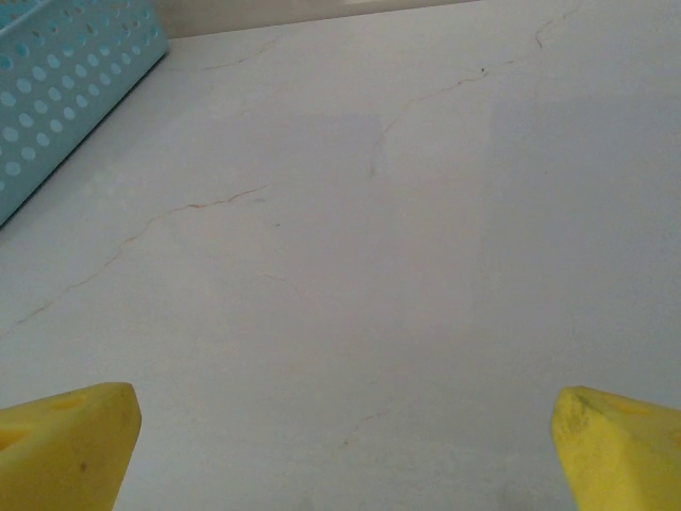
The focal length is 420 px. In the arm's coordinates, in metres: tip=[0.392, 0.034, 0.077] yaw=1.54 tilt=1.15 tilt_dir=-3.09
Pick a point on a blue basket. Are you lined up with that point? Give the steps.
Blue basket: at (75, 55)
Going straight down, the gripper lands at: (375, 467)
Gap right in the picture ≈ -0.199 m
Gap up in the picture ≈ 0.265 m
Picture right, in the arm's axes = (cos(yaw), sin(yaw)) = (cos(1.54), sin(1.54)) = (0.031, 1.000)
Picture up, in the arm's axes = (-sin(yaw), cos(yaw)) = (-1.000, 0.031)
Move = gap right · picture right + gap up · picture up = -0.199 · (0.031, 1.000) + 0.265 · (-1.000, 0.031) = (-0.271, -0.191) m
Goal = tip + move = (0.392, 0.034) + (-0.271, -0.191) = (0.121, -0.157) m
Length of the move = √((-0.271)² + (-0.191)²) = 0.332 m
Lined up (within 0.02 m)? 0.332 ≥ 0.02, so no
